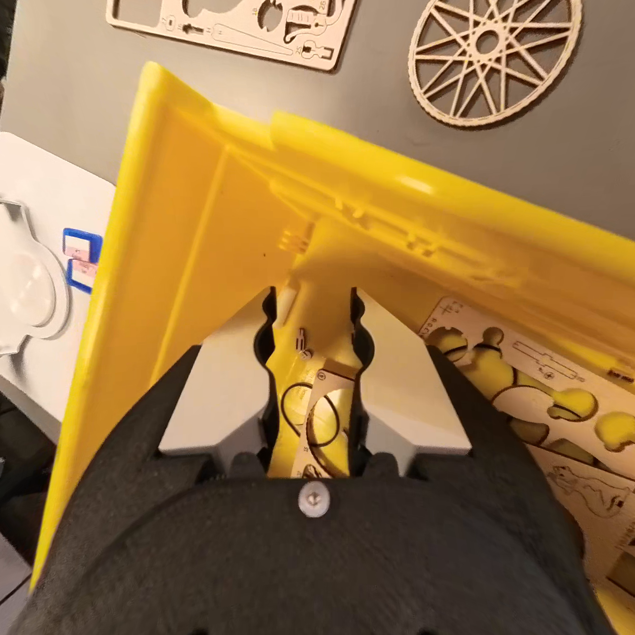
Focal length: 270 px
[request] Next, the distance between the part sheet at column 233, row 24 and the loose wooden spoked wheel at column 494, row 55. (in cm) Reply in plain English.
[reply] Between the part sheet at column 233, row 24 and the loose wooden spoked wheel at column 494, row 55, the distance is 13.9 centimetres.
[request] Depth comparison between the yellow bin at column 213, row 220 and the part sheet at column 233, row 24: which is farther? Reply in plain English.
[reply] In terms of distance to the camera, between the yellow bin at column 213, row 220 and the part sheet at column 233, row 24 the larger belongs to the part sheet.
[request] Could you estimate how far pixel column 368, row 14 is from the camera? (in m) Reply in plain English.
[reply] The camera is separated from pixel column 368, row 14 by 0.133 metres.
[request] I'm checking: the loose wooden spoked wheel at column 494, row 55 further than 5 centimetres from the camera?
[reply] yes
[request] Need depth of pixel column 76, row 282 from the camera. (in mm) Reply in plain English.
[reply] Seen from the camera, pixel column 76, row 282 lies at a depth of 215 millimetres.
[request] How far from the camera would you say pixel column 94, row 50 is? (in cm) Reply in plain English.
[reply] The depth of pixel column 94, row 50 is 18.4 centimetres.
